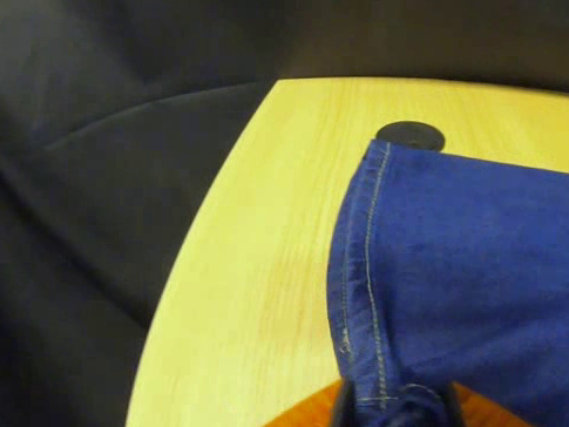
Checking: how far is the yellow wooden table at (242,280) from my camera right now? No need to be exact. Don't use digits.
one hundred ninety-five millimetres
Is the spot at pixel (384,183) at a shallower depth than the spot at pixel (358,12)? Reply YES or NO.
YES
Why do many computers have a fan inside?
The fan moves air over hot parts such as the processor to keep them from overheating.
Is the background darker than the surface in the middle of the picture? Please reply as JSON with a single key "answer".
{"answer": "yes"}
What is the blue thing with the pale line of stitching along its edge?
A piece of denim fabric
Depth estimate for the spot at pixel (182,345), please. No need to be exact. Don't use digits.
one hundred seventy-two millimetres
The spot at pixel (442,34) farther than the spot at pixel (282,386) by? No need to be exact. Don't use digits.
one hundred forty-two millimetres
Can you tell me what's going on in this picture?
Orange gripper fingers at the bottom edge are at a piece of blue denim lying on a light yellow wooden table, with a round black disc behind it and dark fabric in the background.
